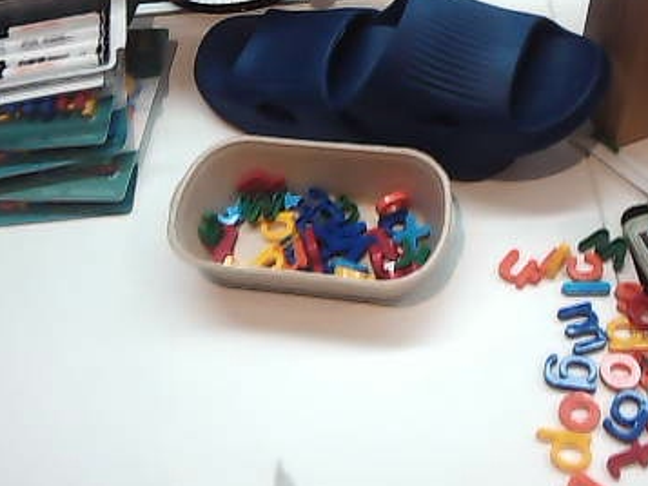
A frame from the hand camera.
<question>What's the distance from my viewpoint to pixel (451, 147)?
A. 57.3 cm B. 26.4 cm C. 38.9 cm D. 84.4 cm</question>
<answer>A.</answer>
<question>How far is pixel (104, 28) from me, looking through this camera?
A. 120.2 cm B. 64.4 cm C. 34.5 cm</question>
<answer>B.</answer>
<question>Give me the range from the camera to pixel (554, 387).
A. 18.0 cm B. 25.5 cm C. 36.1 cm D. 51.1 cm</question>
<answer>D.</answer>
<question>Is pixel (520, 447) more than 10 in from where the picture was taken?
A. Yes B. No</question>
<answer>A.</answer>
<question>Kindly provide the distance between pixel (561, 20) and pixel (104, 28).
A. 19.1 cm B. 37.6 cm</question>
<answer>B.</answer>
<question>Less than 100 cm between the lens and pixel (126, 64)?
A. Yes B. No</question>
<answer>A.</answer>
